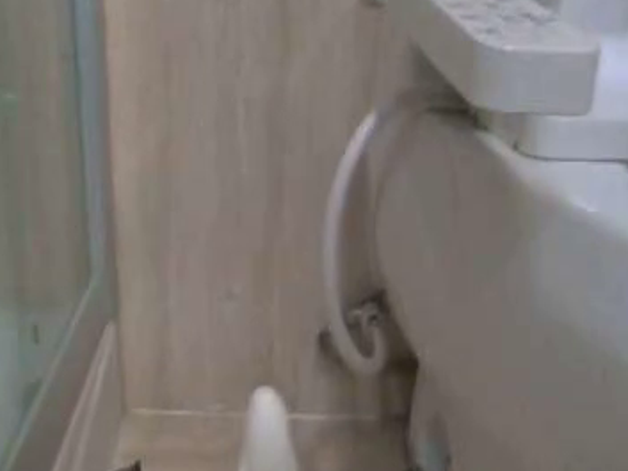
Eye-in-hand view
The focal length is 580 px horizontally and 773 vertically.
**Could you estimate how far point (139, 336) is from the camera (m)? Return JSON.**
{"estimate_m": 0.779}

**Measure how far point (139, 336) and point (463, 274) are from each other. (Unit: m) Return JSON.**
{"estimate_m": 0.473}

**Estimate the distance that separates point (61, 116) and point (32, 230). (Unit: m) Return JSON.**
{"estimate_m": 0.112}

**What's the depth of point (32, 230) in this frame (m)? Return JSON.**
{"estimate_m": 0.674}

**Of point (61, 116) and point (362, 347), which one is farther from the camera? Return JSON.**
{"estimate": "point (362, 347)"}

